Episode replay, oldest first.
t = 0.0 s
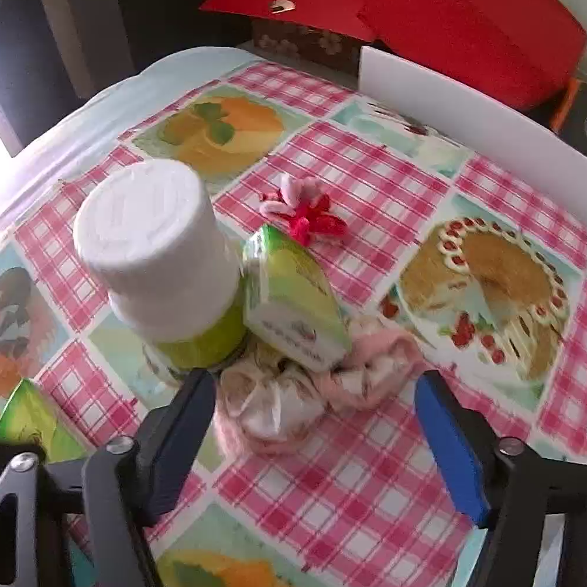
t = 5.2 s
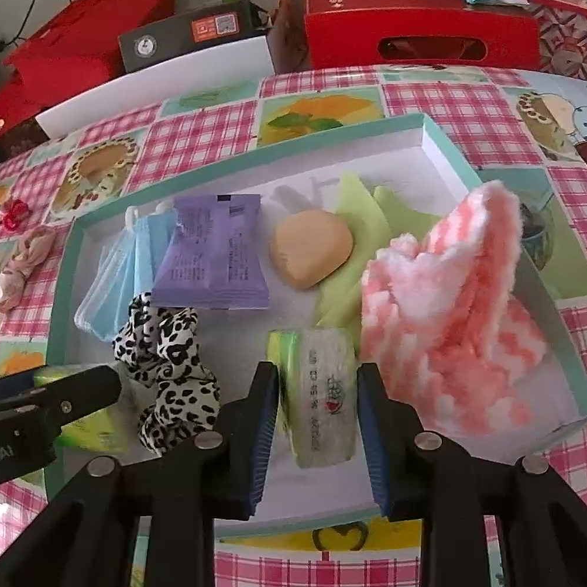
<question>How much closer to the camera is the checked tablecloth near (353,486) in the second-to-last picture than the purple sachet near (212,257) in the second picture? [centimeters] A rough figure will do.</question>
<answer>4</answer>
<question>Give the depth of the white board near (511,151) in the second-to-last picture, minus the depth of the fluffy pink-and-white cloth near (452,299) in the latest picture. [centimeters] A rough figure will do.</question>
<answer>16</answer>
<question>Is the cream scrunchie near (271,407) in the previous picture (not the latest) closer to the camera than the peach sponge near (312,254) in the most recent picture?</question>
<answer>Yep.</answer>
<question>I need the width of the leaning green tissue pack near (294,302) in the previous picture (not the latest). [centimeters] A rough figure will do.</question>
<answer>6</answer>
